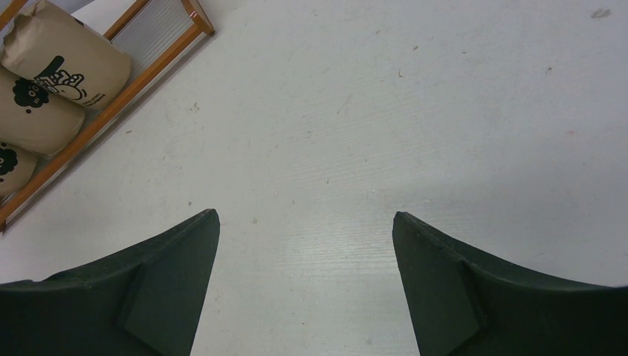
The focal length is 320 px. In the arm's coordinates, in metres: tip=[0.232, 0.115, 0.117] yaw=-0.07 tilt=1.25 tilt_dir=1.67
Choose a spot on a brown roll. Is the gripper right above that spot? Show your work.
Brown roll: pixel (58, 53)
Where the gripper would land: (375, 247)
Error right in the image ≈ -0.350 m
Error up in the image ≈ 0.238 m
Image right, in the arm's axes = (cos(yaw), sin(yaw)) = (cos(-0.07), sin(-0.07)) = (0.998, -0.070)
Image up, in the arm's axes = (-sin(yaw), cos(yaw)) = (0.070, 0.998)
Move = error right × image right + error up × image up = -0.350 × (0.998, -0.070) + 0.238 × (0.070, 0.998) = (-0.333, 0.262) m
New position = tip + move = (0.232, 0.115) + (-0.333, 0.262) = (-0.101, 0.377) m
Distance to move = √((-0.333)² + 0.262²) = 0.424 m
Lined up (within 0.02 m)? 0.424 ≥ 0.02, so no
